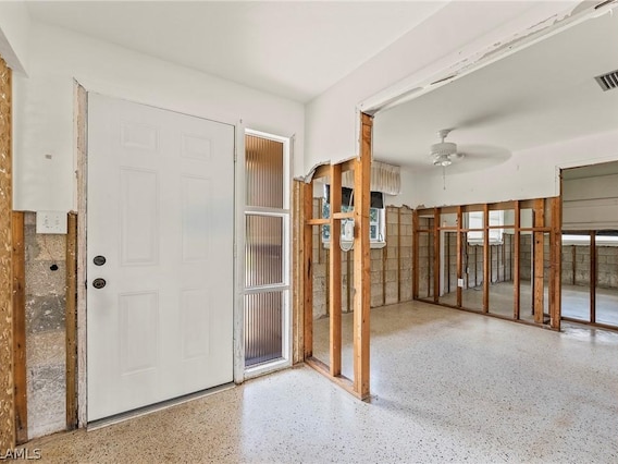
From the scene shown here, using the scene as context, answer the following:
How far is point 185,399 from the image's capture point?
7.07 feet

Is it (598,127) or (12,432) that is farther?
(598,127)

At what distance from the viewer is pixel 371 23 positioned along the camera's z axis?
1.75 meters

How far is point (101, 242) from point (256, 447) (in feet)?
5.22

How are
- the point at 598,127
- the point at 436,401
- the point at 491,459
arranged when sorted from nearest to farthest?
the point at 491,459 → the point at 436,401 → the point at 598,127

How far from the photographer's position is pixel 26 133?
5.60 feet

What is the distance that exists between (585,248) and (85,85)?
9665 mm

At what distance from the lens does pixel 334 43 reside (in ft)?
6.34

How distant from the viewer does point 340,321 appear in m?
2.49

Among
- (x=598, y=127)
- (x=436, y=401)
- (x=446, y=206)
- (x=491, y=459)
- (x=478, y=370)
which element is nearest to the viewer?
(x=491, y=459)

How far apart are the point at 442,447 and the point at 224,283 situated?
1.81 meters

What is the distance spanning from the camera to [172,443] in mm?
1716

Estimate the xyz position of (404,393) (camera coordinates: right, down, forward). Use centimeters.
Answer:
(75, 127, 228)

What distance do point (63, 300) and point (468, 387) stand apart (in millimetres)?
3015

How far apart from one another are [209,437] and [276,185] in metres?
1.94

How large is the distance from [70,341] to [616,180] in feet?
26.8

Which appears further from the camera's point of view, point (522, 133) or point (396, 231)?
point (396, 231)

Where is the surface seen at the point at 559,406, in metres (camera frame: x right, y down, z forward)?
(1.84, 1.28, 2.11)

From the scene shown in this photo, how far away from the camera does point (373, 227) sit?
5240mm

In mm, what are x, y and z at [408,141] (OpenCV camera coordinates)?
(1339, -1222, 3878)

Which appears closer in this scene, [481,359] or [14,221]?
[14,221]

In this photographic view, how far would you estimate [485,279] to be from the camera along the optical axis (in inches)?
183

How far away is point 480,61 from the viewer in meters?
1.49
